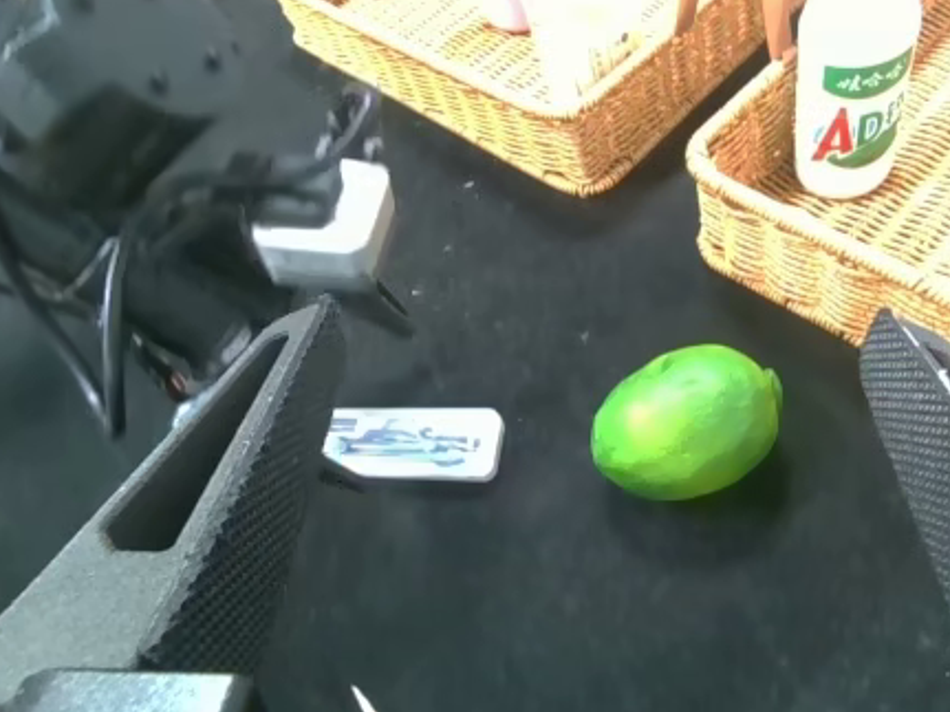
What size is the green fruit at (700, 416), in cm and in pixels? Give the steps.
True size ≈ 8.2 cm
Opposite edges: (608, 478), (769, 370)
Size in pixels = √((769 − 608)² + (478 − 370)²) = 194 px
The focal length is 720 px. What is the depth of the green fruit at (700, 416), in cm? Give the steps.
Distance = focal length × true size / size in pixels = 720 × 8.2 / 194 = 30.4 cm
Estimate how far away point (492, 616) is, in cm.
32.5
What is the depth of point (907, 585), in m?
0.286
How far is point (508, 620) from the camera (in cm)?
32.2
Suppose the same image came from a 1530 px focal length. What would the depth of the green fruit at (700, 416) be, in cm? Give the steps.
Distance = focal length × true size / size in pixels = 1530 × 8.2 / 194 = 64.7 cm
